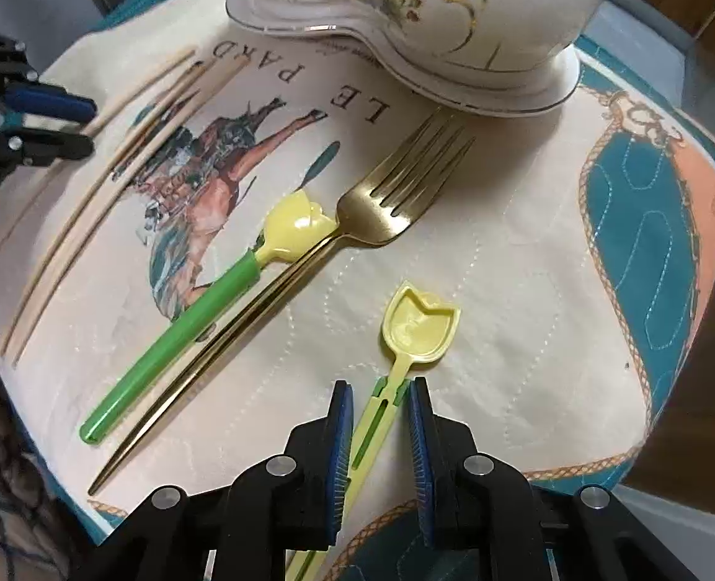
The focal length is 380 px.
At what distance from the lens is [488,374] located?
126mm

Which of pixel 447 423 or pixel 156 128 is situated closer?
pixel 447 423

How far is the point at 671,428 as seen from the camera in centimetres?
32.8

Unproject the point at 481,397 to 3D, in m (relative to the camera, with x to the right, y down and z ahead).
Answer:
(0.043, 0.037, 0.124)

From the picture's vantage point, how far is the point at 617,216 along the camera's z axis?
0.137 meters

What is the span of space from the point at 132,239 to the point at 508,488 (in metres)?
0.163

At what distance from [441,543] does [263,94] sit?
18.4 cm

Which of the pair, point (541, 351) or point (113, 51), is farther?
point (113, 51)

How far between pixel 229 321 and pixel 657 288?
17.6 centimetres

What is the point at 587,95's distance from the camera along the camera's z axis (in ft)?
0.506

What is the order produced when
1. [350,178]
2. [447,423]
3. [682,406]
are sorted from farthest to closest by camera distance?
[682,406]
[350,178]
[447,423]

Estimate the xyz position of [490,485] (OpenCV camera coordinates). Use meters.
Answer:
(0.027, 0.040, 0.067)

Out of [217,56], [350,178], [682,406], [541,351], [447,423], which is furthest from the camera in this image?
[682,406]

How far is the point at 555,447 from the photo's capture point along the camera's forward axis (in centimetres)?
11.7

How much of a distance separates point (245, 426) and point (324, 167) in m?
0.104

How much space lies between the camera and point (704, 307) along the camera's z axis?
0.127 m

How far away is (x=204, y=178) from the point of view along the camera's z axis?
0.150 meters

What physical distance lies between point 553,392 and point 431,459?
0.228ft

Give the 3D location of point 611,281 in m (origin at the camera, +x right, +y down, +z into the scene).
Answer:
(0.103, -0.004, 0.131)

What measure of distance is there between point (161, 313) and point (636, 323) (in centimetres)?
19.2

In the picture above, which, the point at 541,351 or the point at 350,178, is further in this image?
the point at 350,178

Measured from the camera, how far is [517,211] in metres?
0.141

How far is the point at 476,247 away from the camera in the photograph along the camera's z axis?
138 mm
